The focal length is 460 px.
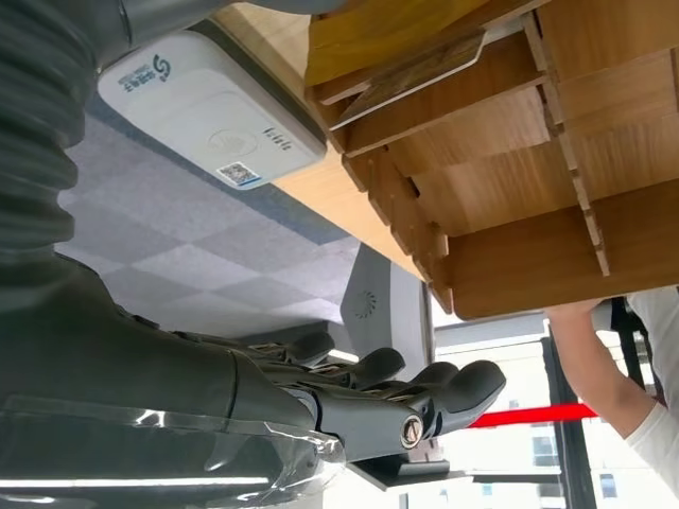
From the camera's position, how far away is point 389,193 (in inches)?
10.61

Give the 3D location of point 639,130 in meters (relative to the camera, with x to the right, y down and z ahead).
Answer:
(0.164, -0.068, 0.236)

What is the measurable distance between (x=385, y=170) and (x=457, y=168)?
0.047 metres

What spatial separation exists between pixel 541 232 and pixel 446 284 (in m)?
0.072

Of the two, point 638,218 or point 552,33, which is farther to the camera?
point 638,218

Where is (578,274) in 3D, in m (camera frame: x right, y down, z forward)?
(0.145, 0.012, 0.264)

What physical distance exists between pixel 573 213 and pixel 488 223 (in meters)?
0.055

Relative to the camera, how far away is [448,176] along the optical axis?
28.8 cm

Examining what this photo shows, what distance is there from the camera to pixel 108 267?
267.0 centimetres

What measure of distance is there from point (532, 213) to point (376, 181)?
116 mm

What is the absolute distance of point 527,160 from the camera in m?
0.266

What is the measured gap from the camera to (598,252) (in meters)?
0.240

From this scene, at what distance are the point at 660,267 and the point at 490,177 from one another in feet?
0.358

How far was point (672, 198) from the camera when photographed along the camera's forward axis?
0.250m

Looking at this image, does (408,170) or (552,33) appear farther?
(408,170)

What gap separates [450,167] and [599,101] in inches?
3.57

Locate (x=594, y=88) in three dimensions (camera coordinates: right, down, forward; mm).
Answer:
(126, -82, 215)

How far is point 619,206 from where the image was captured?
0.876 feet

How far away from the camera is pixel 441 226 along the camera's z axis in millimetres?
321

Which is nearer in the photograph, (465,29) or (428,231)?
(465,29)

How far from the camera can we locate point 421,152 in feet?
0.872
